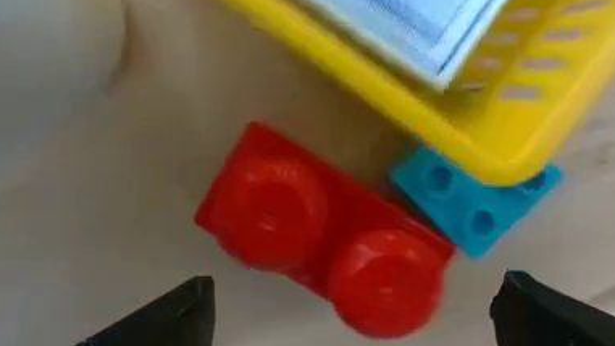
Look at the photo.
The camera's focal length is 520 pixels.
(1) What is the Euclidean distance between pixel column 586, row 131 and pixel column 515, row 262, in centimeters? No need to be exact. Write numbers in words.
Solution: four centimetres
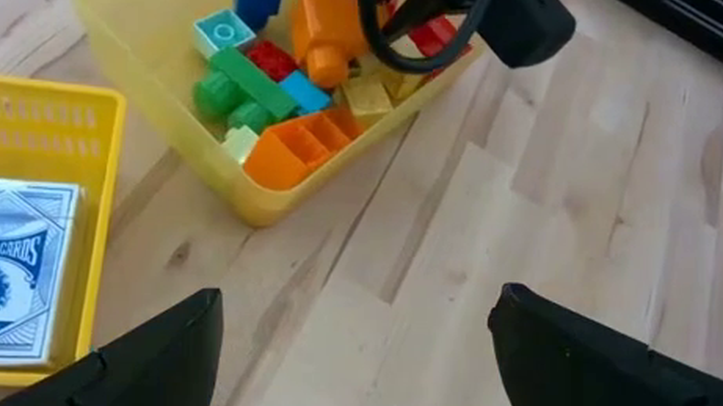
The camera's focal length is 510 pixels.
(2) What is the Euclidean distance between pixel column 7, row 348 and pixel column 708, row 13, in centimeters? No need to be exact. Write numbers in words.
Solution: sixty-nine centimetres
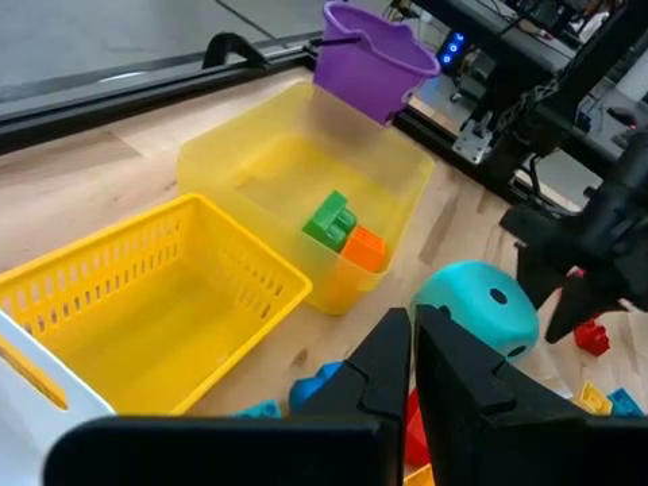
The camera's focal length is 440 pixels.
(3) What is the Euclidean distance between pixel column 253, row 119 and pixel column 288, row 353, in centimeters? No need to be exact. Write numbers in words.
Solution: twenty-four centimetres
